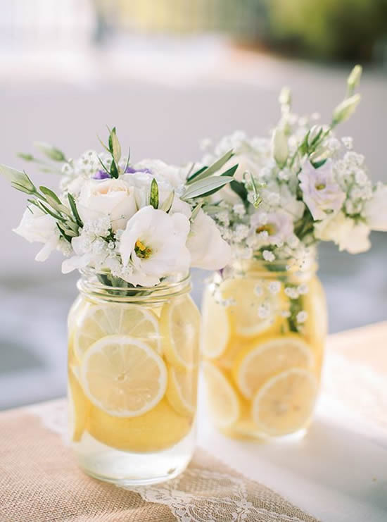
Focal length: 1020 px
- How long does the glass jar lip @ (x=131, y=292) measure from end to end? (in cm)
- 8.7 centimeters
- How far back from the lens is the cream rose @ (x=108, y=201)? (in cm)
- 73.0 centimeters
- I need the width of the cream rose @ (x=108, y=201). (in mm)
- 42 millimeters
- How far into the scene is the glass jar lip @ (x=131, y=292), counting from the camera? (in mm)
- 783 millimeters
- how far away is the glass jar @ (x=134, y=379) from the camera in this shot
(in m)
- 0.782 meters
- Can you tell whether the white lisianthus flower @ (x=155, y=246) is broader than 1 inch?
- Yep
